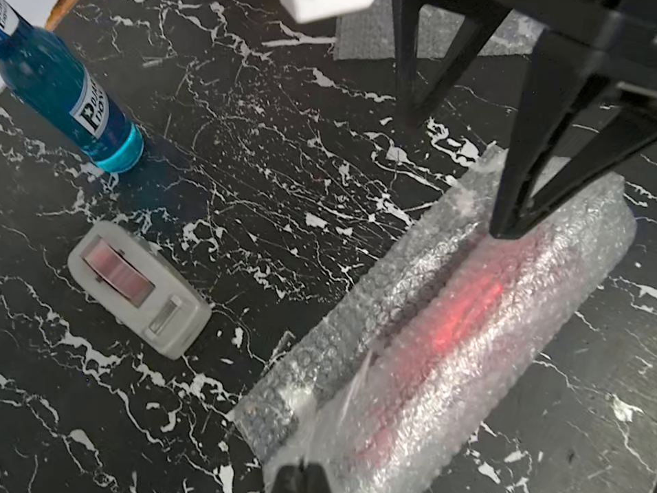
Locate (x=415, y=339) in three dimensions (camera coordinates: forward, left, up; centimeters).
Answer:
(31.4, -5.6, -5.7)

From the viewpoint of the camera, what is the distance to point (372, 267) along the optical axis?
37.9cm

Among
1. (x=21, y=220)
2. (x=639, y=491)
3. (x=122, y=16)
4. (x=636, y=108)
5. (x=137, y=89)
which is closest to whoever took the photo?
(x=636, y=108)

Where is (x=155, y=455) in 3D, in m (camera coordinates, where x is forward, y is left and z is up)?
(0.359, 0.137, -0.152)

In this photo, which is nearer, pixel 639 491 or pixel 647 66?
pixel 647 66

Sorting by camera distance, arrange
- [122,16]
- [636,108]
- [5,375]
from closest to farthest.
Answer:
[636,108]
[5,375]
[122,16]

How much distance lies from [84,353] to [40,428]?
0.065 meters

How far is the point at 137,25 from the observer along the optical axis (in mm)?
518

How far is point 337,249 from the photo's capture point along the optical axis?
1.296ft

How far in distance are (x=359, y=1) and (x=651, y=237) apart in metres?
0.331

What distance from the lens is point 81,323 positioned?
404 millimetres

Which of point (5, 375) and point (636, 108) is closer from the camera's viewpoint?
point (636, 108)

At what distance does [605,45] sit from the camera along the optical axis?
13.8cm

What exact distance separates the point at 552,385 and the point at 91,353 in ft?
1.208

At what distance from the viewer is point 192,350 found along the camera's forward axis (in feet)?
1.255

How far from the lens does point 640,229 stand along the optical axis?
36.8 cm

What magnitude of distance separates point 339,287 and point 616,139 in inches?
9.53

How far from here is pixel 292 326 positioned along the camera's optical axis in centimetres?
37.9

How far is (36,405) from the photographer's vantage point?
0.385 m

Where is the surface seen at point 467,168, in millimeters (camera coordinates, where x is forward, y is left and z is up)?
(403, -118, 64)

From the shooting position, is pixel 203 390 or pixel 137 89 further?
pixel 137 89

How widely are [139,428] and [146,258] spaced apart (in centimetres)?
12.8
